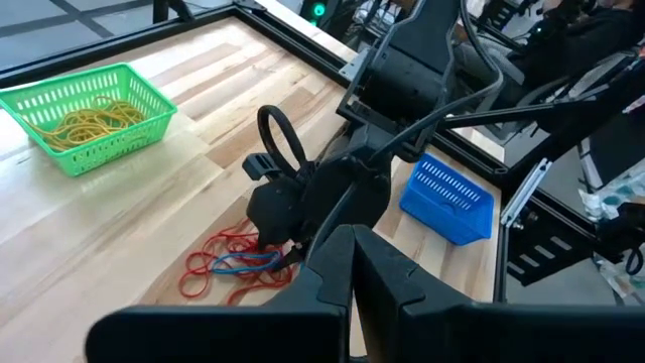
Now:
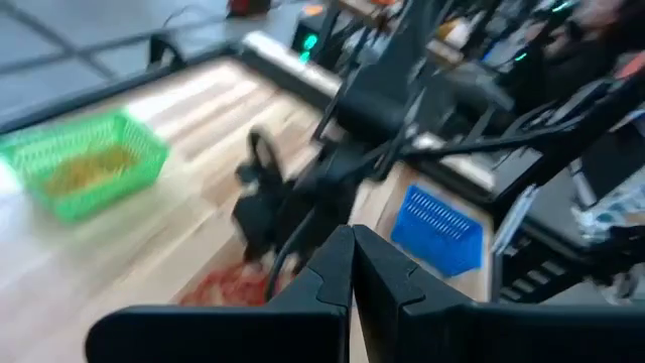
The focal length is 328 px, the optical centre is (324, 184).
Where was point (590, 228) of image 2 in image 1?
[595, 210]
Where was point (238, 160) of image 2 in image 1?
[245, 122]
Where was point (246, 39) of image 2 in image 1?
[254, 1]
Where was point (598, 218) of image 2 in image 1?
[604, 200]
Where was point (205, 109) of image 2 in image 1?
[211, 69]
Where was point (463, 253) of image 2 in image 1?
[472, 223]
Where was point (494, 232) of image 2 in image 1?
[503, 205]
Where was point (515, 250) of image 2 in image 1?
[523, 224]
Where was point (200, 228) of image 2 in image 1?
[206, 188]
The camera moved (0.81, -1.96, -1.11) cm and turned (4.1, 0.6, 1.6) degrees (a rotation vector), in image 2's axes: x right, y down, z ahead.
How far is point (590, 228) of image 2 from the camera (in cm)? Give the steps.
In image 1: (595, 210)
Lens distortion: small
With the camera's turn undone = (595, 210) rotated by (-4.1, -0.6, -1.6) degrees = (592, 226)
Parallax in x = 592 − 590 = 2 px, too small to triangulate
Depth by eye ≈ 267.8 cm
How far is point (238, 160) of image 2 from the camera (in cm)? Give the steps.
In image 1: (245, 122)
Lens distortion: small
With the camera's turn undone = (245, 122) rotated by (-4.1, -0.6, -1.6) degrees = (241, 148)
Parallax in y = 148 − 160 = -12 px
Pixels from centre = 148 − 184 = -36 px
Depth = (focal length × move down − pixels from centre × move ahead) ÷ parallax = (328 × (-1.96) − (-36) × (-1.11)) ÷ (-12) = (-642.88 − 39.96) ÷ (-12) = -682.84 ÷ (-12) = 56.9 cm
